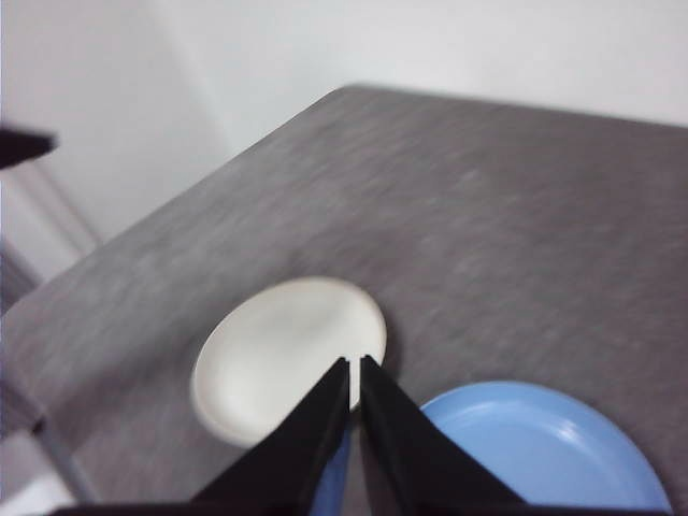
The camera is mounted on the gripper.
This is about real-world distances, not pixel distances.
Compute the norm of the vector from the spot at pixel (381, 281) to the spot at pixel (227, 74). ~0.939 metres
From this vantage point, how far off is the spot at pixel (141, 234)? ~0.755 metres
How far back from the lens is the spot at pixel (273, 210)? ~0.717 metres
At what distance from the camera does the spot at pixel (244, 452) appear? ~0.447 metres
Please determine whether the spot at pixel (227, 74) is closer to the camera than the spot at pixel (672, 40). (Y/N) N
The spot at pixel (111, 84) is how far from the camera? ~1.243 metres
Guess how far the spot at pixel (381, 281) is from the lens. ~0.561 metres
The spot at pixel (244, 452) and the spot at pixel (273, 210): distance? ~0.368 metres
